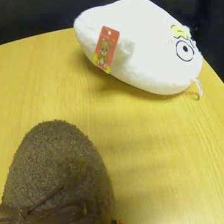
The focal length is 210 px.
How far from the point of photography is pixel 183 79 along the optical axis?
0.858ft

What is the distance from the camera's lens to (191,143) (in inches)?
10.06

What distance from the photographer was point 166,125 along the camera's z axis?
277 millimetres

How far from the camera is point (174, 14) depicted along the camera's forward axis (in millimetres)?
639

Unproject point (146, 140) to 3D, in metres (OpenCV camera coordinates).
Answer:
(0.045, 0.041, 0.262)

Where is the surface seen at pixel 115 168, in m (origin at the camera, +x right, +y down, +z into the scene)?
(0.004, 0.075, 0.237)

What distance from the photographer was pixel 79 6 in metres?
0.533

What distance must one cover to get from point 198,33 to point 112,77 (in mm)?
565

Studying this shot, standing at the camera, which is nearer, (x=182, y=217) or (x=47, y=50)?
(x=182, y=217)

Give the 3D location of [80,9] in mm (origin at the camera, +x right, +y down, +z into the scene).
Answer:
(-86, -348, 545)

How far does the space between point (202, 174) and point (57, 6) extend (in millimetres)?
583

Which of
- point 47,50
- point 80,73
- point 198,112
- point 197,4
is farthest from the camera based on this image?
point 197,4

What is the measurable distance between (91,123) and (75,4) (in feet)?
1.491

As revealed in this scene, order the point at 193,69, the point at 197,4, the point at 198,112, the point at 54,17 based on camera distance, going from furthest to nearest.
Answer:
the point at 197,4 > the point at 54,17 > the point at 198,112 > the point at 193,69

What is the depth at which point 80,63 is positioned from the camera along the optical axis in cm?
38.0

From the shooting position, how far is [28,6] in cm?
48.5

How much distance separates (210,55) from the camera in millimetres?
704

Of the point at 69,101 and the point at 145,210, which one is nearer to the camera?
the point at 145,210

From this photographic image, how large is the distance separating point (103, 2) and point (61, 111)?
0.450 m

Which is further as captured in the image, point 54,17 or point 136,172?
point 54,17

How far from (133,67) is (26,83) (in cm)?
20.7

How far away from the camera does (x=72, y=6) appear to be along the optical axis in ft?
1.737

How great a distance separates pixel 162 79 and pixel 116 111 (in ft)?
0.273
